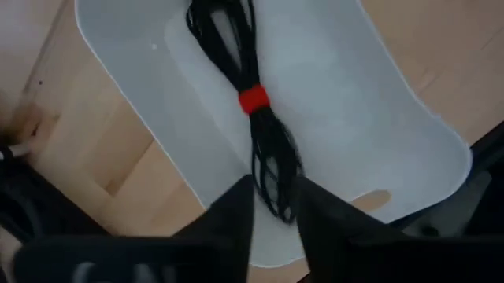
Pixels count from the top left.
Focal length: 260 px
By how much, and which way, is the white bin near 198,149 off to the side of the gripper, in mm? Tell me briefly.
Best guess: 54 mm left.
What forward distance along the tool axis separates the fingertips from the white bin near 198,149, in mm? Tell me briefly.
Roughly 89 mm ahead of the tips.
